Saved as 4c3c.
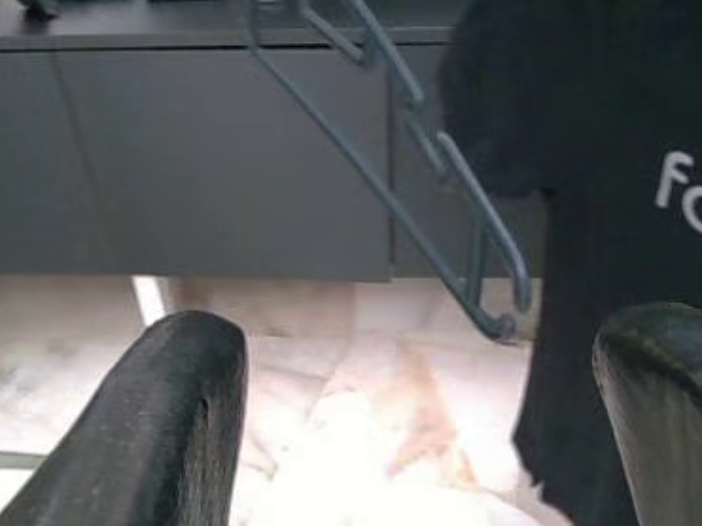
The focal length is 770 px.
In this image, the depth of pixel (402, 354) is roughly one hundred twenty-three centimetres.
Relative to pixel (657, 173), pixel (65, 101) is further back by forty-nine centimetres.
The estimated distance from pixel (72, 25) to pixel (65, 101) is nine centimetres.
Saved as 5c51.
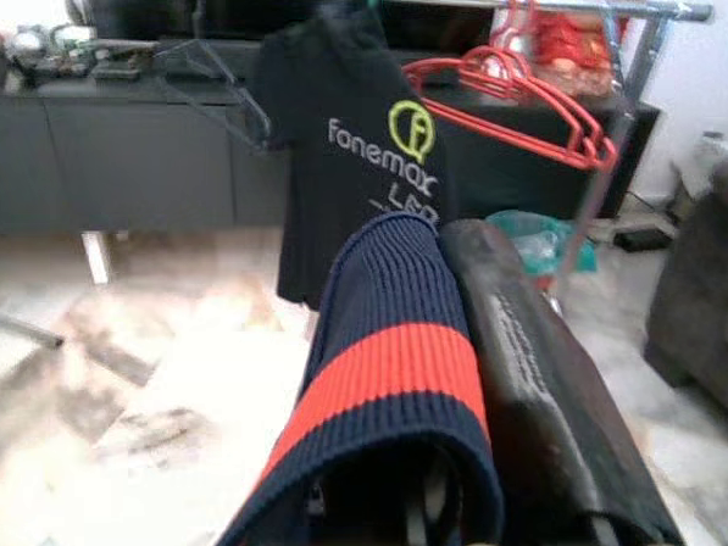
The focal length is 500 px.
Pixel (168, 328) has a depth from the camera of one hundred twenty-eight centimetres.
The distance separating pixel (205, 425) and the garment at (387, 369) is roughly one hundred seven centimetres.
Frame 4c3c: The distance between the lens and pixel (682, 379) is eight centimetres.
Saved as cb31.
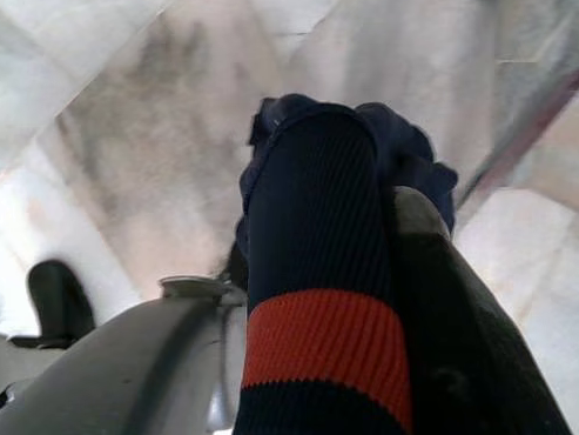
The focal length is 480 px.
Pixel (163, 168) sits sixty-six centimetres from the camera.
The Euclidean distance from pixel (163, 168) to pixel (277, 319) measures sixty-two centimetres.
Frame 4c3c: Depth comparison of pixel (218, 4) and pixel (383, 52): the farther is pixel (218, 4).
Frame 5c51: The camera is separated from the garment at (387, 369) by eight centimetres.
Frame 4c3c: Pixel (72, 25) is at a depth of ninety-one centimetres.
